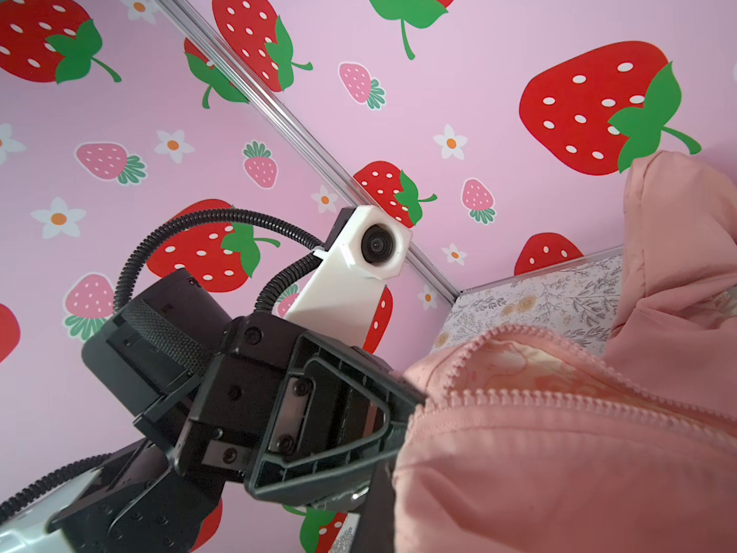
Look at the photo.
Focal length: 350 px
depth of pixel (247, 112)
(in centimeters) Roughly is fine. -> About 79 cm.
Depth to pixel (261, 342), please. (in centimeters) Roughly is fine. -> About 16 cm.
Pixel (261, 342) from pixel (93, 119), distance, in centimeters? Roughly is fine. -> About 71 cm.
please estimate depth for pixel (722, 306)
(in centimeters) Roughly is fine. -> About 34 cm.
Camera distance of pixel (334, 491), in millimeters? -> About 134 mm.
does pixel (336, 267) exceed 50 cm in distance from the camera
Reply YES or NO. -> NO.
